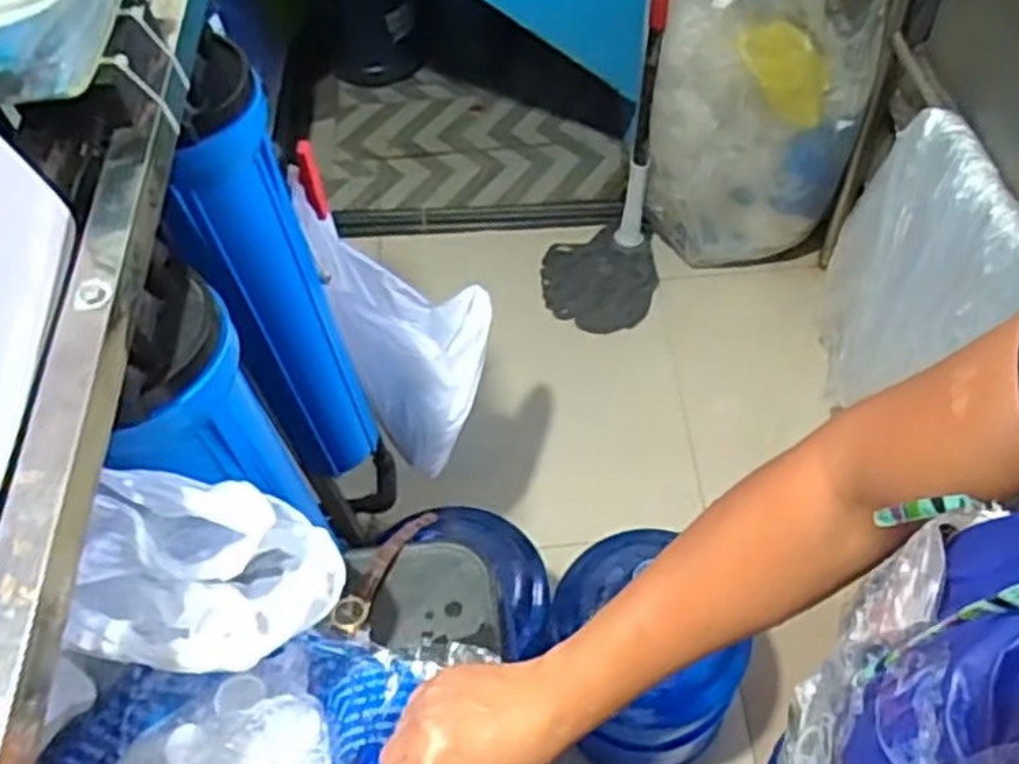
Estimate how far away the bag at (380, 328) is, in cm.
102.7
